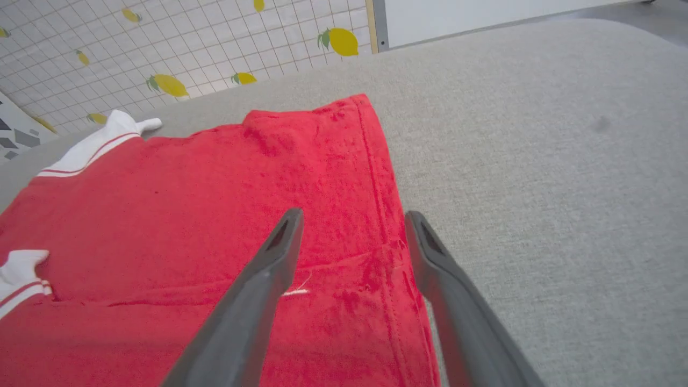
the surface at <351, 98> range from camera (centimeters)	27.8
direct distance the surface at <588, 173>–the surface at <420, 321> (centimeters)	15.7
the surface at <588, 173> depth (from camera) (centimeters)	17.9
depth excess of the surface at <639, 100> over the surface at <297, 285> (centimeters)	5.0
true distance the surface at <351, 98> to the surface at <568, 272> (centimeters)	22.8
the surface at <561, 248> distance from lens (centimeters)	15.4
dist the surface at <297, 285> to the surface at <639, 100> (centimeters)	31.3
